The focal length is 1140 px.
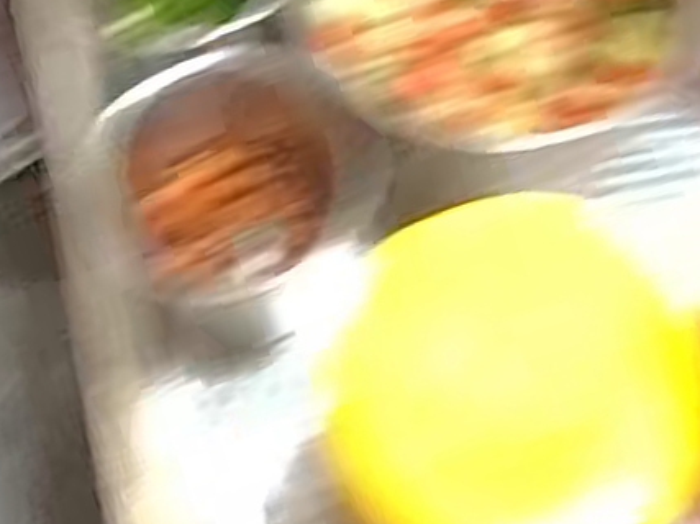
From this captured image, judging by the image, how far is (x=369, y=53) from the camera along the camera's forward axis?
0.576 m

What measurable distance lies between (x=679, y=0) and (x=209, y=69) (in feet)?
0.780

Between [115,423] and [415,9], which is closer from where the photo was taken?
[115,423]

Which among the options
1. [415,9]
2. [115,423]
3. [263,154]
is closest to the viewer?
[115,423]

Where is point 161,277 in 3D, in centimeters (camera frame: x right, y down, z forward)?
(-8.5, 0.7, 50.9)

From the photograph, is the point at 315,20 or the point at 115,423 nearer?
the point at 115,423

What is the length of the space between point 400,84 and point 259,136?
0.084 m

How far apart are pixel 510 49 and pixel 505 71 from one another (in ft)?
0.036

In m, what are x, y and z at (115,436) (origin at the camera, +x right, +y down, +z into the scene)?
(-0.097, 0.072, 0.465)

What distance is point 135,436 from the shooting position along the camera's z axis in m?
0.463

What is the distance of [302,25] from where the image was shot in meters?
0.560

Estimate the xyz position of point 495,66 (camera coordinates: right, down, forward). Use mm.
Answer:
(74, -100, 590)

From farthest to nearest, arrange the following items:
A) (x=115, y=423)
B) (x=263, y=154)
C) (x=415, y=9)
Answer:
(x=415, y=9)
(x=263, y=154)
(x=115, y=423)

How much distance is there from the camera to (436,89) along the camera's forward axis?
572mm

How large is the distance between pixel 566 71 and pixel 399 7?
3.58 inches

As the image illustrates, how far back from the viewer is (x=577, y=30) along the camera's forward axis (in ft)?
1.917

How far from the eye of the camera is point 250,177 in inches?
20.94

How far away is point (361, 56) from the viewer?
57.1 cm

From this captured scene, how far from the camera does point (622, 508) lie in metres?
0.532

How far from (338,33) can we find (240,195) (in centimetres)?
9.7

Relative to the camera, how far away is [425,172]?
51.7 centimetres

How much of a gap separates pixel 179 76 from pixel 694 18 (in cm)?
25.5
